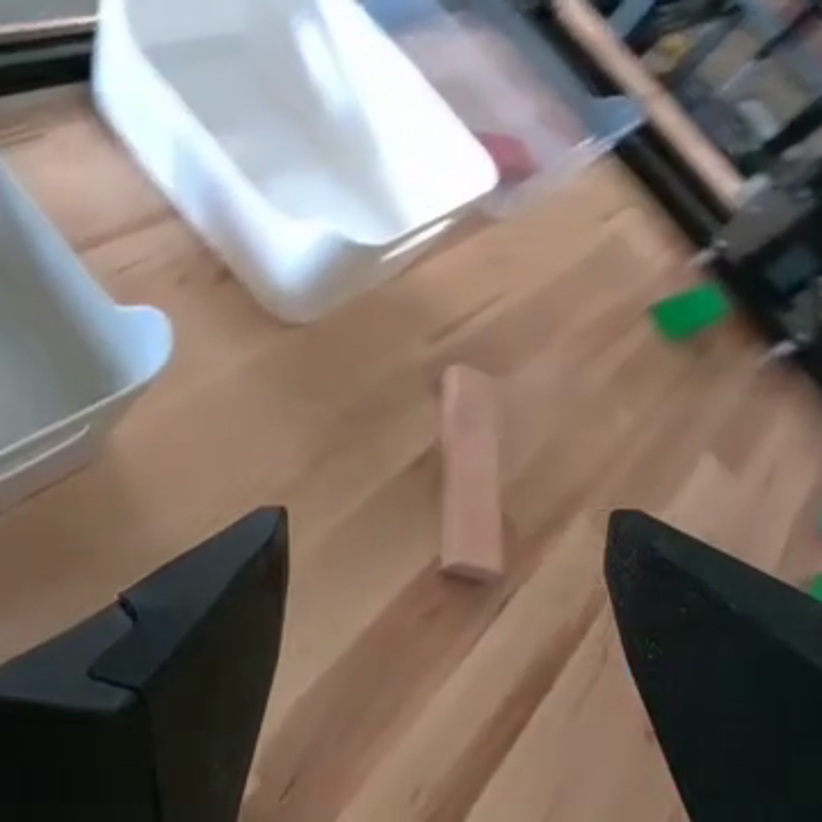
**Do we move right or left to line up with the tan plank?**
Pretty sure it's right.

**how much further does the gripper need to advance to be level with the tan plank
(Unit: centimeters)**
About 26.4 cm, forward only.

